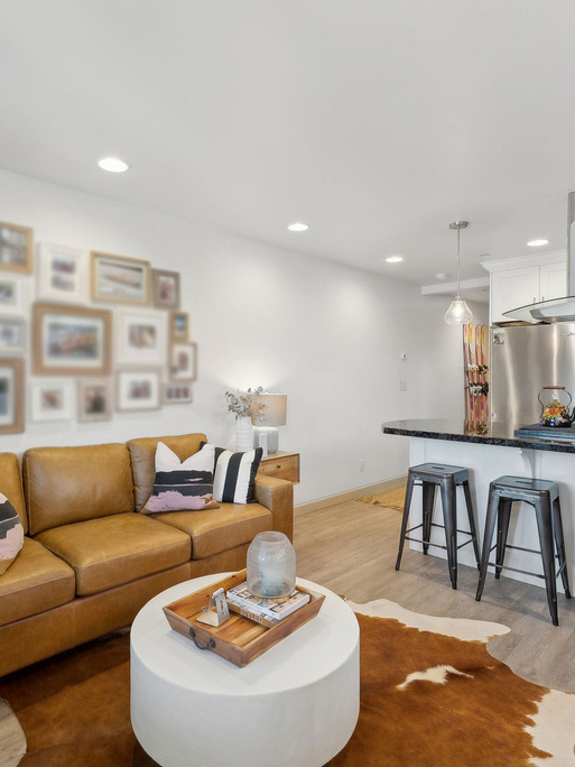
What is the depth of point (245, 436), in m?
3.914
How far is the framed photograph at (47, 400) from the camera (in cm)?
309.8
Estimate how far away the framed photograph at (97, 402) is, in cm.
329.1
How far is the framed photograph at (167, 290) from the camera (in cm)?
368.0
